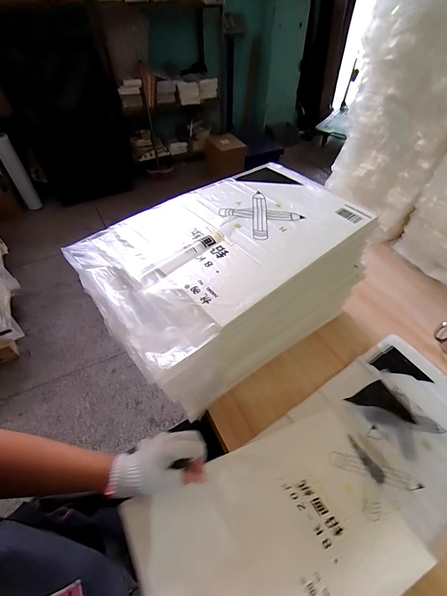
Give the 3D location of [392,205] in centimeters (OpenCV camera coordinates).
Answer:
(47.8, -25.4, 84.4)

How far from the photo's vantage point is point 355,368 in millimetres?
590

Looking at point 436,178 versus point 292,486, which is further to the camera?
point 436,178

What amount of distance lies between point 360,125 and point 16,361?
1679 mm

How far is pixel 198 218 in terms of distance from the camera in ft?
1.683

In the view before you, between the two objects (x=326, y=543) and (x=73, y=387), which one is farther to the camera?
(x=73, y=387)

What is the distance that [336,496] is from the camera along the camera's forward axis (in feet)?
1.325

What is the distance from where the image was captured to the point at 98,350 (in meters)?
1.551

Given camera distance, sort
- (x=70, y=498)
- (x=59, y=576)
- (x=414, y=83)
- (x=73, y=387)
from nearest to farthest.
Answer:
1. (x=59, y=576)
2. (x=70, y=498)
3. (x=414, y=83)
4. (x=73, y=387)

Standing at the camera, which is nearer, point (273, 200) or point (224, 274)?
point (224, 274)

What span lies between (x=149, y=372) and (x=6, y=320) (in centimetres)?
133.7

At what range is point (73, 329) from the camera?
1.685 metres

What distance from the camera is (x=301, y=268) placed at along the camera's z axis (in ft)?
1.450

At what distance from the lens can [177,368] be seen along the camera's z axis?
35.7 centimetres

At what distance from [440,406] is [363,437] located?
18.8 centimetres

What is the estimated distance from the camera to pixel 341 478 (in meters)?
0.425

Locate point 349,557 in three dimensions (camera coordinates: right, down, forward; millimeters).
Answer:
(162, 335, 337)

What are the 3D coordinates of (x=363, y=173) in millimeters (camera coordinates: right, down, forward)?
(404, -349, 879)

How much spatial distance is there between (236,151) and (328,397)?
2435 millimetres

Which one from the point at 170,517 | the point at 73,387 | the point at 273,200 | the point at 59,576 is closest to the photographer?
the point at 59,576

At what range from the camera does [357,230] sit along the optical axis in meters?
0.507

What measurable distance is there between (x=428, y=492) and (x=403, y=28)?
0.852 metres

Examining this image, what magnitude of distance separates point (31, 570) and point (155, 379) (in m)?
0.194
